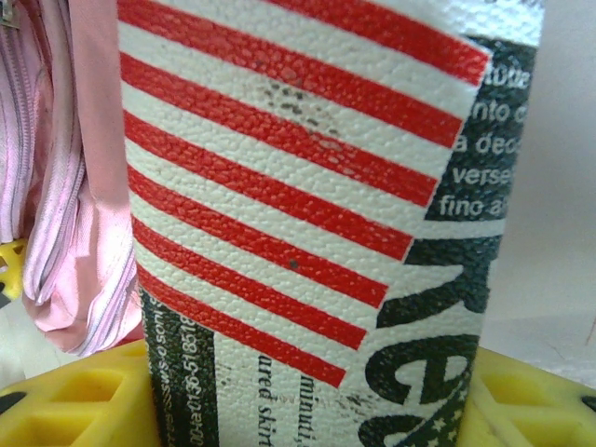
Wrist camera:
- estimated 3D distance, the red-and-white striped pack at (298, 186) to the spot at pixel (169, 165): 1.9cm
- camera depth of the red-and-white striped pack at (298, 186): 5.0cm
- the spot at pixel (592, 212) compared to the spot at pixel (279, 304), nearer: the spot at pixel (279, 304)
- the spot at pixel (592, 350) observed depth: 12.6cm
- the spot at pixel (592, 350) ↔ the spot at pixel (279, 304) distance: 13.1cm
- range to the spot at pixel (258, 395): 6.1cm
- the spot at pixel (76, 398) to the spot at pixel (258, 395) dist: 3.7cm
- distance camera to the spot at pixel (169, 165): 5.3cm
